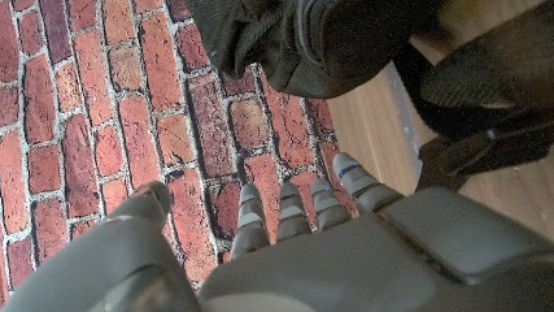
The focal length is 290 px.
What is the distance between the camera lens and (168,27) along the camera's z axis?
0.549 m

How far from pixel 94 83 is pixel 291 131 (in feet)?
1.293

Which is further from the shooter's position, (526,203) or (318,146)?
(318,146)

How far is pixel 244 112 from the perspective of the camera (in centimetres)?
51.7

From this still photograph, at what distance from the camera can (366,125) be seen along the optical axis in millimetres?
349

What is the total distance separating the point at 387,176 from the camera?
1.054ft

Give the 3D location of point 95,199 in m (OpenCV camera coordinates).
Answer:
(-0.344, 0.075, 0.511)

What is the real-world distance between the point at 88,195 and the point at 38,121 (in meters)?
0.181

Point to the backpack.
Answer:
(361, 3)

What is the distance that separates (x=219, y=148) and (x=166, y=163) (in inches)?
3.90

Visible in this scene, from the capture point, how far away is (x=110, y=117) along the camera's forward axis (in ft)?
1.719

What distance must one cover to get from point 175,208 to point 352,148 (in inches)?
12.02

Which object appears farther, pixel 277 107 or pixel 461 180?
pixel 277 107

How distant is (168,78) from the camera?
0.530 m

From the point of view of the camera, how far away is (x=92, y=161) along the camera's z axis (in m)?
0.521

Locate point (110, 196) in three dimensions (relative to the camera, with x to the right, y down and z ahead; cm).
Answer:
(-31.1, 7.0, 50.9)

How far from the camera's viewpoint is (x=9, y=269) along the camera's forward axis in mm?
486

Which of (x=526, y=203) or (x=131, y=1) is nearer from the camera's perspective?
(x=526, y=203)
